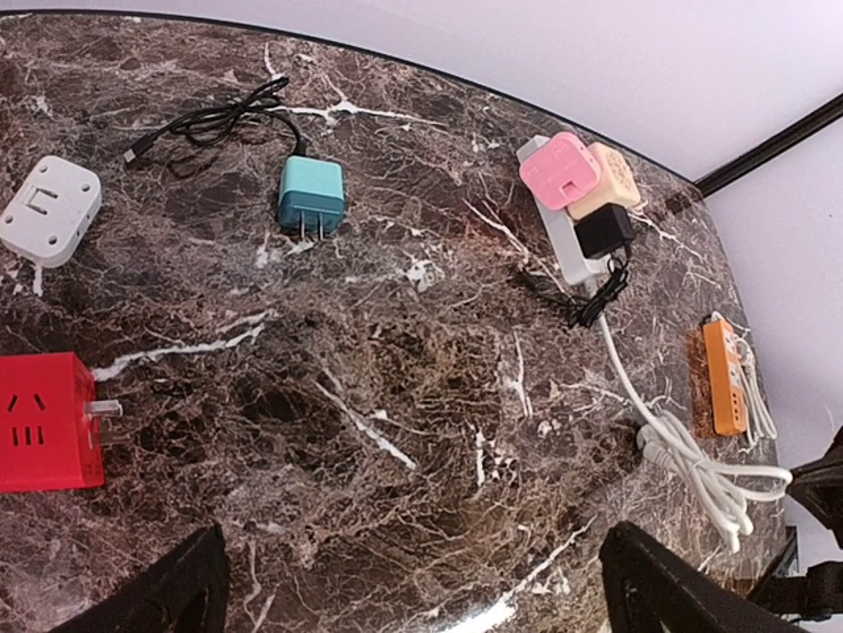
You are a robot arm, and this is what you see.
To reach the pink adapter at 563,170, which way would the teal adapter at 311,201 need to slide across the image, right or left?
right
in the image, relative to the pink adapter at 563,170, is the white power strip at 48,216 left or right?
left
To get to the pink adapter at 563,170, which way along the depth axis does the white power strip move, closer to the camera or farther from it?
farther
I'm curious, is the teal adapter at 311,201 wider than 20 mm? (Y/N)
Y
